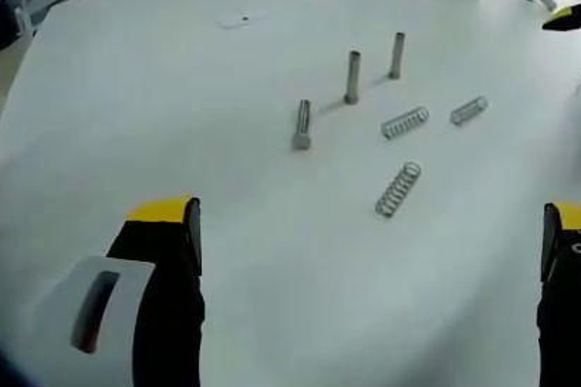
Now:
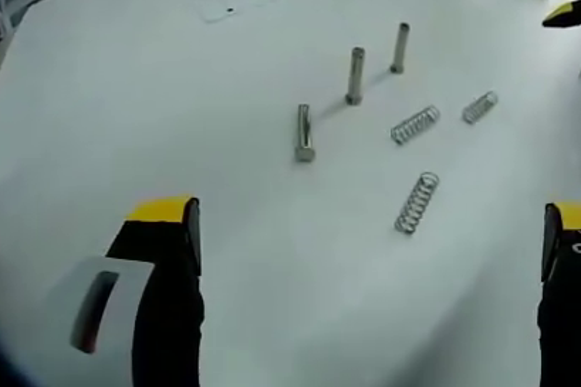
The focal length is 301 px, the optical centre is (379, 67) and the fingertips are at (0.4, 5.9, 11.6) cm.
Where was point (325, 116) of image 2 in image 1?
[323, 112]
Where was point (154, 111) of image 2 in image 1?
[168, 105]
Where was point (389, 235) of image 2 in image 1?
[370, 216]
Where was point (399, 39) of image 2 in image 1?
[396, 47]
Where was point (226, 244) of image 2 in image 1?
[226, 226]
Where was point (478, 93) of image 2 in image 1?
[468, 97]
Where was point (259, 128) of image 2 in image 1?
[263, 121]
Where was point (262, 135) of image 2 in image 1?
[265, 127]
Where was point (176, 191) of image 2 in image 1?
[178, 186]
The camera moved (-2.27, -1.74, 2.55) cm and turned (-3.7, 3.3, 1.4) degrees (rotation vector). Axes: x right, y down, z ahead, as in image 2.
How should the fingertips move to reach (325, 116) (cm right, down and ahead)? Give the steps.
In image 1: (323, 112)
Lens distortion: small
Corrected for the turn = (323, 112) rotated by (3.7, -3.3, -1.4) degrees = (306, 94)
Shift in y = 94 - 116 = -22 px
Pixels from centre = 94 - 67 = 27 px
Depth = (focal length · move down - pixels from centre · move ahead) / shift = (301 · (-1.74) - 27 · 2.55) / (-22) = (-523.74 - 68.85) / (-22) = -592.59 / (-22) = 26.9 cm
Right of the camera = (x - centre x) · depth / focal length = (325 - 379) · 26.9 / 301 = -4.8 cm
Down from the camera = (y - centre y) · depth / focal length = (116 - 67) · 26.9 / 301 = 4.4 cm
Offset = (right, down, depth) - fingertips = (-4.8, 4.4, 26.9) - (0.4, 5.9, 11.6) = (-5.2, -1.5, 15.3) cm
Would the fingertips close on that exact spot? no
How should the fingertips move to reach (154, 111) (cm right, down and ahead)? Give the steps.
In image 1: (168, 105)
Lens distortion: too large to triangulate
Estimated depth ≈ 24.2 cm
Right of the camera ≈ -23.0 cm
Down from the camera ≈ 4.5 cm
Offset = (right, down, depth) - fingertips = (-23.0, 4.5, 24.2) - (0.4, 5.9, 11.6) = (-23.4, -1.4, 12.6) cm
Would the fingertips close on that exact spot? no
